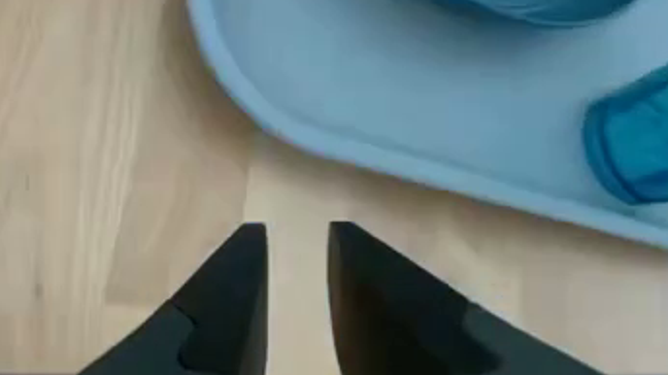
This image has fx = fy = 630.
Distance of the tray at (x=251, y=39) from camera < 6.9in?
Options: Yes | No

No

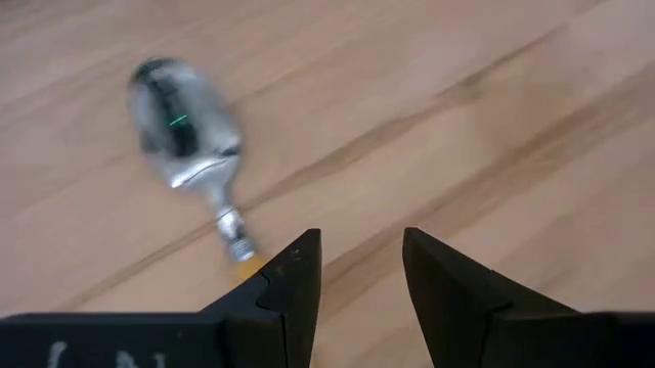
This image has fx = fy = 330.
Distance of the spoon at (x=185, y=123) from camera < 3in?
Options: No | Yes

No

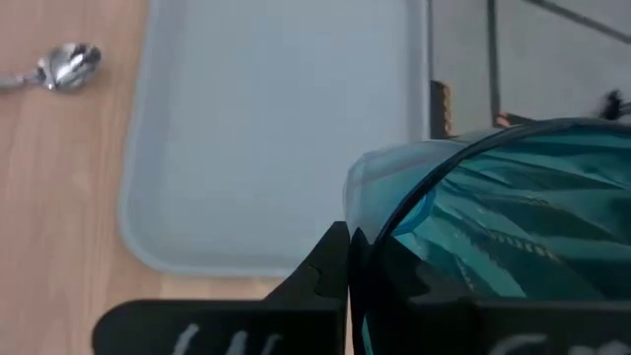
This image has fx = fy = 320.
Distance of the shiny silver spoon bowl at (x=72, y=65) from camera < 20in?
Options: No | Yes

Yes

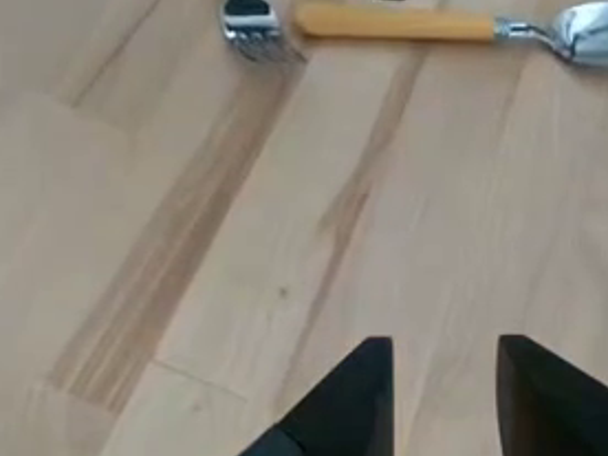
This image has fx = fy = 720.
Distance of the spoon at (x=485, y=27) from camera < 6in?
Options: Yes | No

No

